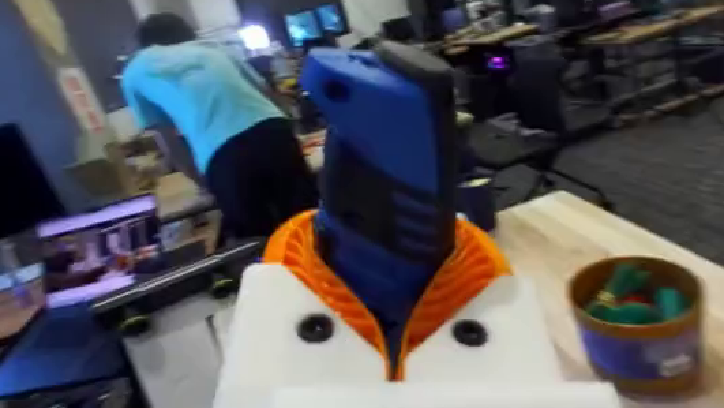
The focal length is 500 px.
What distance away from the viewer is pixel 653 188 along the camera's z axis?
2959 millimetres

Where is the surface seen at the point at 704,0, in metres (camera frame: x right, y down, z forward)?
(3.109, -1.850, 4.357)

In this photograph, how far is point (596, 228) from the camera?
87.2 cm

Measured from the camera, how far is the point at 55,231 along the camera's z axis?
114.6cm

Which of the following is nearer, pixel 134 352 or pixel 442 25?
pixel 134 352

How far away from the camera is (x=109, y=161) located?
2282 millimetres

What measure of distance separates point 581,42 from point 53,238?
4484mm

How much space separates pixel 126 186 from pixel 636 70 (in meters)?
4.346

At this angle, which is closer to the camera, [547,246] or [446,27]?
[547,246]

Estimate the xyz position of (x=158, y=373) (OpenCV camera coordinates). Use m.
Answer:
(-0.146, 0.122, 0.367)

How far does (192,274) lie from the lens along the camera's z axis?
0.379 m

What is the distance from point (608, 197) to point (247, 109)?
2301 mm

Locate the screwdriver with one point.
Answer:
(382, 191)

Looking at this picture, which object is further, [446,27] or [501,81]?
[446,27]

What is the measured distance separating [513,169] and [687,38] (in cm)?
237.1

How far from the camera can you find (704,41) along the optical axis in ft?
13.767

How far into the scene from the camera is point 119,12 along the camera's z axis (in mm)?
3958

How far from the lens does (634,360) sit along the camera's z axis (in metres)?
0.498
